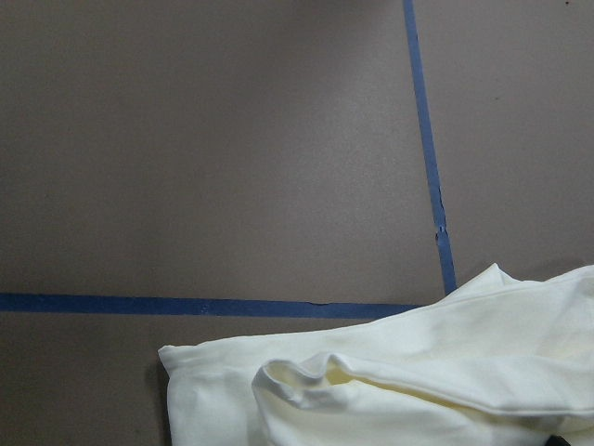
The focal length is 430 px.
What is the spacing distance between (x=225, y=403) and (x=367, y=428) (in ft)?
0.252

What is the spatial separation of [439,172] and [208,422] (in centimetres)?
23.7

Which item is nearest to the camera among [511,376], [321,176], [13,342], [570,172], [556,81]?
[13,342]

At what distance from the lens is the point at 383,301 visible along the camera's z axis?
0.283m

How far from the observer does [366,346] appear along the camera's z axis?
0.259 m

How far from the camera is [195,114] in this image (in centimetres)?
30.3

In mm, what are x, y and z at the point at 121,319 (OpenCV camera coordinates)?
(-100, 53, 246)

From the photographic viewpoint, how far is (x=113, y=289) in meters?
0.251

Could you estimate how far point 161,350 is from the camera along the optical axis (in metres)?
0.234

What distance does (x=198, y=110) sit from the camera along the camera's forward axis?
0.999ft

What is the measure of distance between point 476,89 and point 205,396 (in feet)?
1.061

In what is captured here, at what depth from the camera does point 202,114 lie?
304 millimetres

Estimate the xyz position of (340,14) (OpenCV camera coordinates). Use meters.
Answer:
(0.036, -0.180, 0.368)

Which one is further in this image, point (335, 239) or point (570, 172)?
point (570, 172)

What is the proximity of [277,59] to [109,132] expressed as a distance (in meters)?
0.138

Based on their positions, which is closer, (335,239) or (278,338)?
(278,338)

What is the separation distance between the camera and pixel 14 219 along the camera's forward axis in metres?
0.253

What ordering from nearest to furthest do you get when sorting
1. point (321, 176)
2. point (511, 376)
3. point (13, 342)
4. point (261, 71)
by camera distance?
point (13, 342) < point (511, 376) < point (321, 176) < point (261, 71)

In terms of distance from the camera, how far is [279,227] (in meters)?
0.286

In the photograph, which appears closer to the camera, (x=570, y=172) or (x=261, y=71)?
(x=261, y=71)

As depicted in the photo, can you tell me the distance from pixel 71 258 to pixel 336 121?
204 mm

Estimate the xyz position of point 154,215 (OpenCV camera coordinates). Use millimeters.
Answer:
(-90, -6, 271)

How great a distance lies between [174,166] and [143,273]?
0.074 metres
